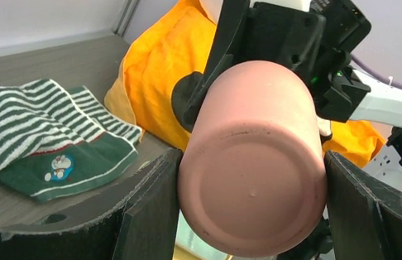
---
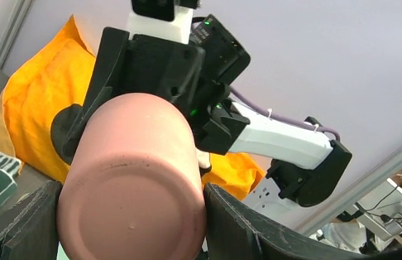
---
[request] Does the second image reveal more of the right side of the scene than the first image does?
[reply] yes
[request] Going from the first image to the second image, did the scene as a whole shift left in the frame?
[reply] yes
